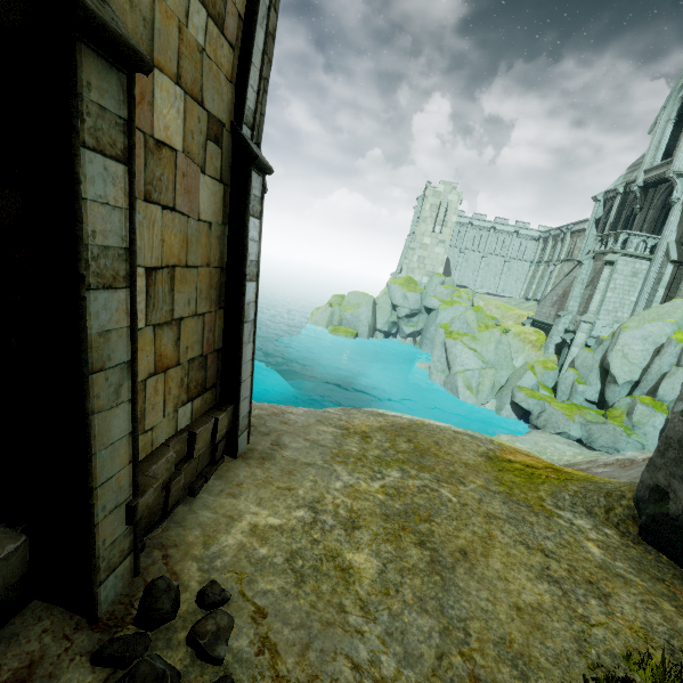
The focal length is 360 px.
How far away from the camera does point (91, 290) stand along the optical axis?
3.31 m

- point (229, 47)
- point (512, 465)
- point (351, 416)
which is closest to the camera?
point (229, 47)

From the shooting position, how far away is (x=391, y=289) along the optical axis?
163 feet

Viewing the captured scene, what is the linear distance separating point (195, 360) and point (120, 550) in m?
2.86

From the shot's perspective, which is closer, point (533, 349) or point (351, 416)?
point (351, 416)

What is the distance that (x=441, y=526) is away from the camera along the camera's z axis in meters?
6.99

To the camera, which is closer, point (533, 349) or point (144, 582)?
point (144, 582)

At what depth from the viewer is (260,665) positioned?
3920mm

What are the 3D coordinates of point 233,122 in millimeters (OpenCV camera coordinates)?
(-1844, -3705, 6212)

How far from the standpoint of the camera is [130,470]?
164 inches

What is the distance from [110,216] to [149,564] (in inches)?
172

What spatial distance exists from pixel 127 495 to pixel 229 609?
190 cm

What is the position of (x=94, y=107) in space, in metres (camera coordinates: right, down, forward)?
(-2.11, -1.99, 3.10)

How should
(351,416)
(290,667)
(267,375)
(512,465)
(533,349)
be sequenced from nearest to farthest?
(290,667) → (512,465) → (351,416) → (267,375) → (533,349)

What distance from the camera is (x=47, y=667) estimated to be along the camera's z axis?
3.36m

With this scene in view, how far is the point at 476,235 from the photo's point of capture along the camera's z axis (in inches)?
2414

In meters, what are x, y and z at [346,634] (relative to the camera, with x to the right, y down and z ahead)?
(0.05, 3.69, 4.54)

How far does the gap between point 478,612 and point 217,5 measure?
956 centimetres

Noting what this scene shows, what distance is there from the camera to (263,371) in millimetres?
28541

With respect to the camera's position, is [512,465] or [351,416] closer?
[512,465]

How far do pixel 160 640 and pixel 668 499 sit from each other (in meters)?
9.17

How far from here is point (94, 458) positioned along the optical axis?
3588 millimetres

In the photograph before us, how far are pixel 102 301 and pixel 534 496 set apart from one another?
9469mm
